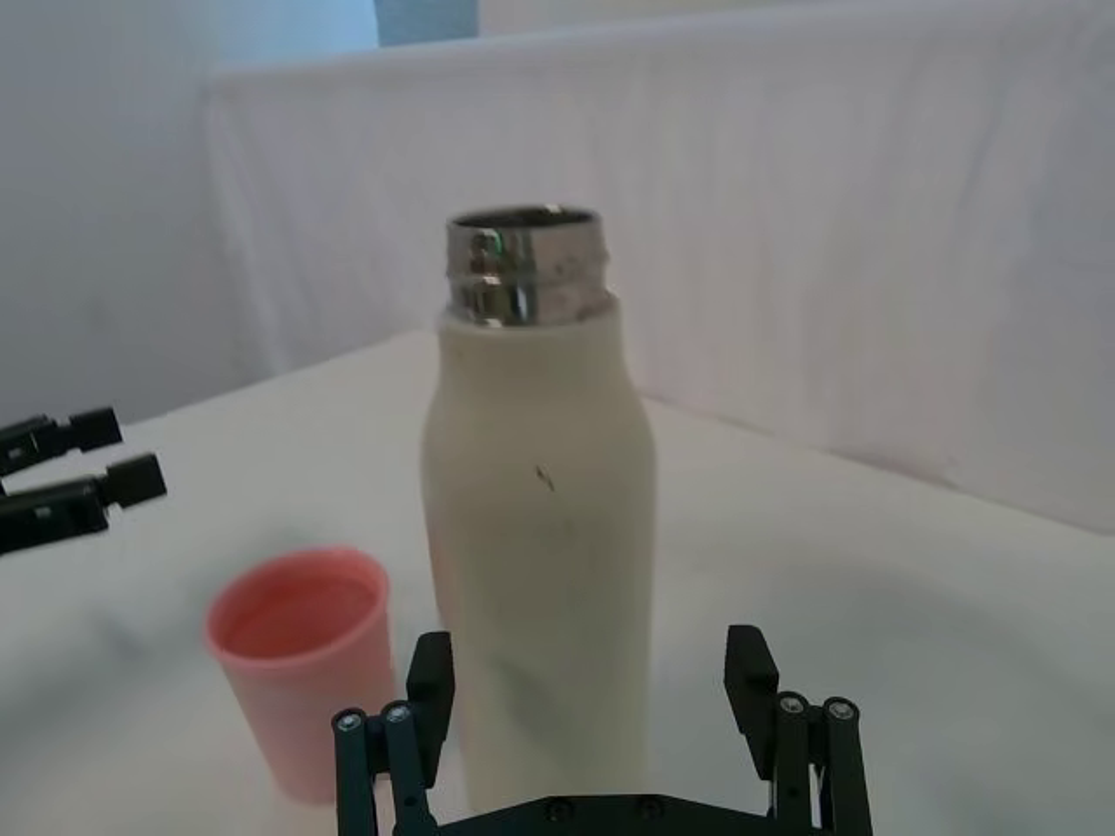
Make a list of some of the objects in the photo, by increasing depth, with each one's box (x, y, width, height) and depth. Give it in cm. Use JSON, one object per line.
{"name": "white metal bottle", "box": [422, 207, 233, 605], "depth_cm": 16.1}
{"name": "pink plastic cup", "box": [206, 547, 189, 256], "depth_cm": 29.2}
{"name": "white cloth", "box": [209, 0, 906, 531], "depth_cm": 43.1}

